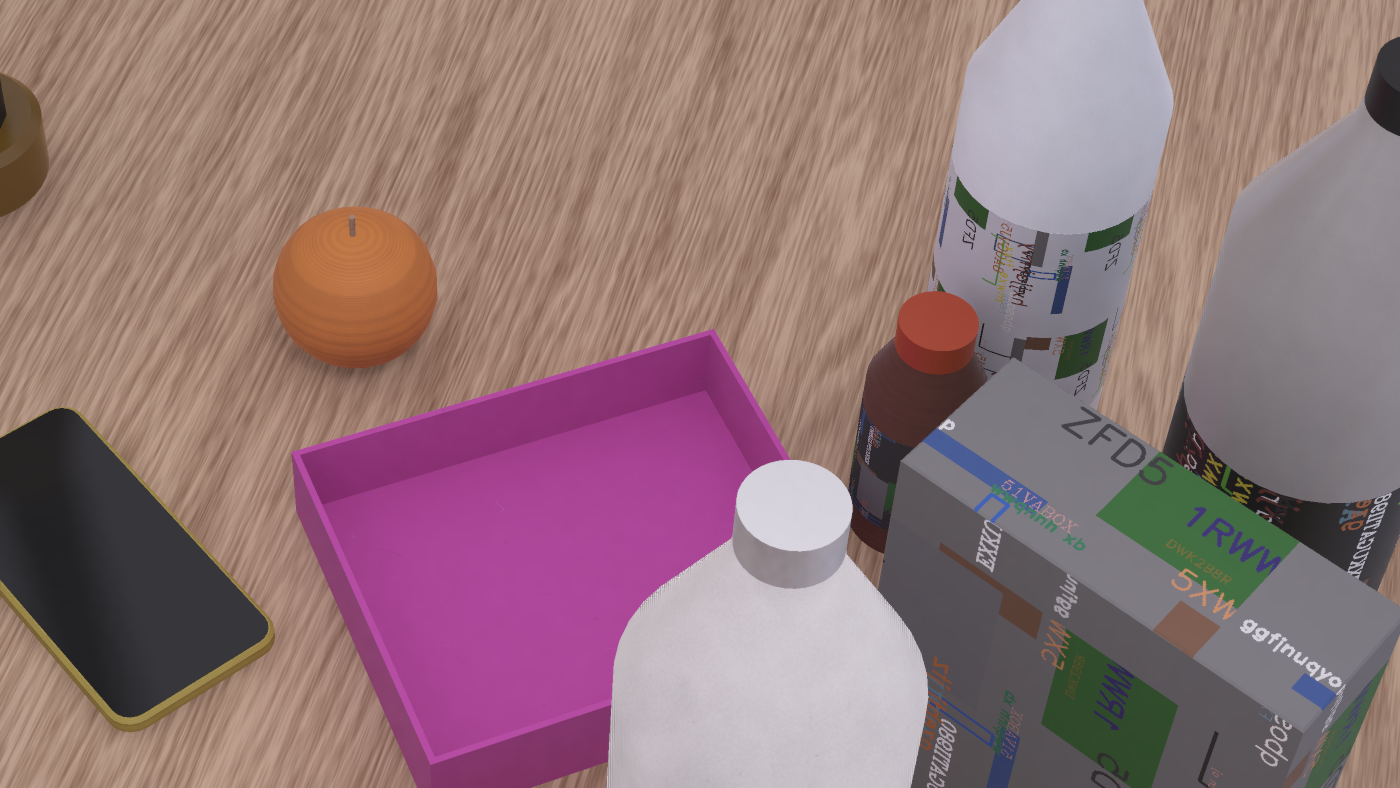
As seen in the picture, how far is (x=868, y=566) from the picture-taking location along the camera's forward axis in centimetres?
109.8

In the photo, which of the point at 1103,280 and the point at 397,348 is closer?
the point at 1103,280

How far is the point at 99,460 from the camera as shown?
1100 mm

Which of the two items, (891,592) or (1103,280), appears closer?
(891,592)

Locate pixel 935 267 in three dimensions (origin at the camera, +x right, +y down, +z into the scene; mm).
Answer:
(91, -49, 1076)

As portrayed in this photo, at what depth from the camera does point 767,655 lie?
73.0 cm

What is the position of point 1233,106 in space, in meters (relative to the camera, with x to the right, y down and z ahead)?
(0.246, -0.132, 1.284)

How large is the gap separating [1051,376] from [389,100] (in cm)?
35.2

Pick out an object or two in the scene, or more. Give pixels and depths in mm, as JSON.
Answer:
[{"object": "tray", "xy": [526, 549], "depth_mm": 1090}]

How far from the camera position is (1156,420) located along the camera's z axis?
1157mm

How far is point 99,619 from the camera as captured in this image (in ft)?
3.446

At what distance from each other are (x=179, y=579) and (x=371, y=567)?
0.073 meters

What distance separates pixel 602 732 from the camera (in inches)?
39.96

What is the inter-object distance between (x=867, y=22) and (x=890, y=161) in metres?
0.093

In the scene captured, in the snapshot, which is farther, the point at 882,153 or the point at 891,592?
the point at 882,153

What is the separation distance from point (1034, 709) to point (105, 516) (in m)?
0.391

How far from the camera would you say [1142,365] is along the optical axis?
1.176 meters

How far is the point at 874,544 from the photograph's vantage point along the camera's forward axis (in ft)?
3.614
